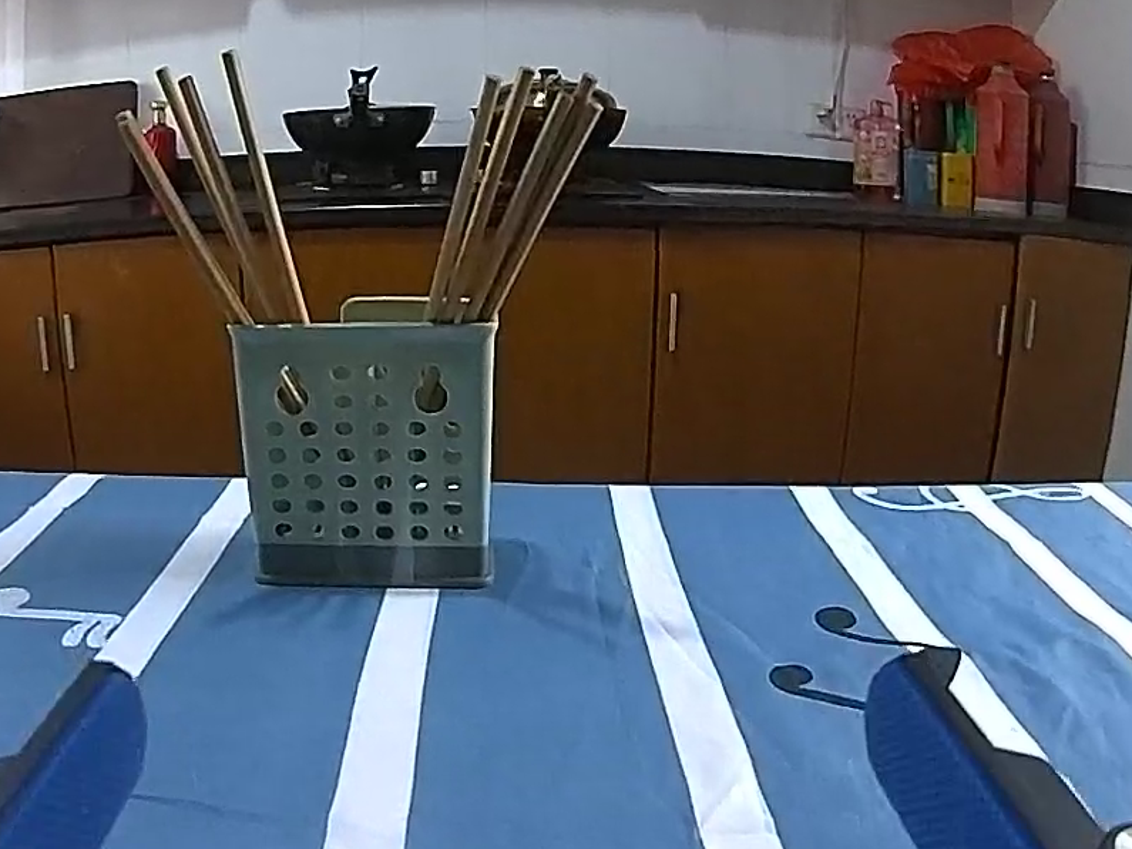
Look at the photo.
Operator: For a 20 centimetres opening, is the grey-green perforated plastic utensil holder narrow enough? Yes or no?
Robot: yes
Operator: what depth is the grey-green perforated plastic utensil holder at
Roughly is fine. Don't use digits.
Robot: forty-two centimetres
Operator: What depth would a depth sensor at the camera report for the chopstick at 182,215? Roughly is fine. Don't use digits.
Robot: thirty-seven centimetres
